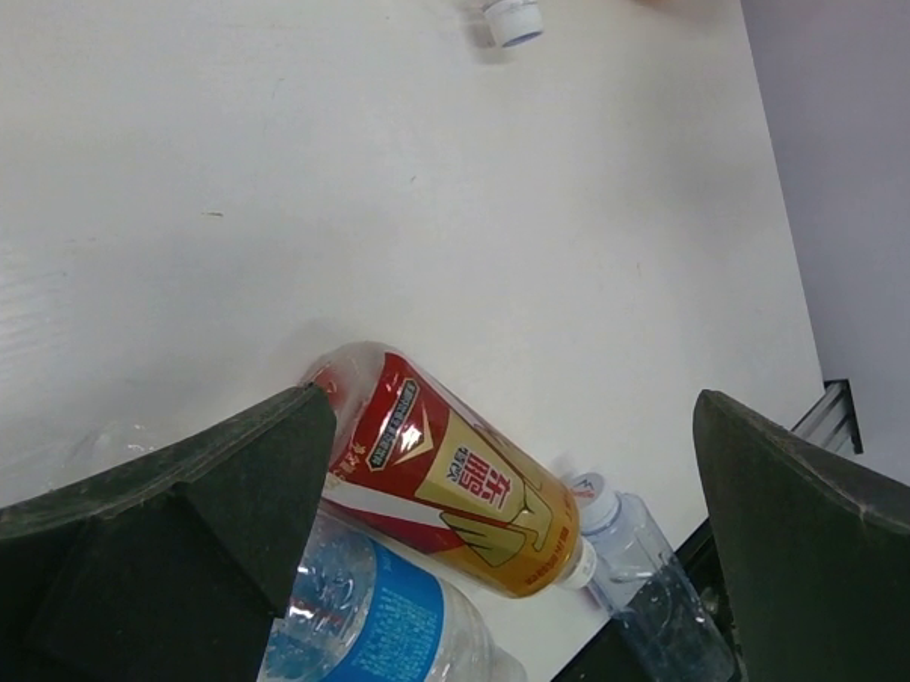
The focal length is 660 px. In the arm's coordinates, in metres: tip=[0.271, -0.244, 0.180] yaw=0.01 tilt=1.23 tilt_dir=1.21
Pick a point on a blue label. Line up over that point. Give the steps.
Blue label: pixel (396, 648)
Spot straight below the gripper: (223, 419)
Gap right in the picture ≈ 0.048 m
Gap up in the picture ≈ -0.086 m
Picture right, in the arm's axes = (cos(yaw), sin(yaw)) = (cos(0.01), sin(0.01)) = (1.000, 0.010)
Picture up, in the arm's axes = (-sin(yaw), cos(yaw)) = (-0.010, 1.000)
Move = gap right × picture right + gap up × picture up = 0.048 × (1.000, 0.010) + (-0.086) × (-0.010, 1.000) = (0.049, -0.086) m
Target = tip + move = (0.271, -0.244) + (0.049, -0.086) = (0.320, -0.330) m
Length of the move = √(0.049² + (-0.086)²) = 0.099 m
Lined up to begin with (within 0.02 m)? 0.099 ≥ 0.02, so no
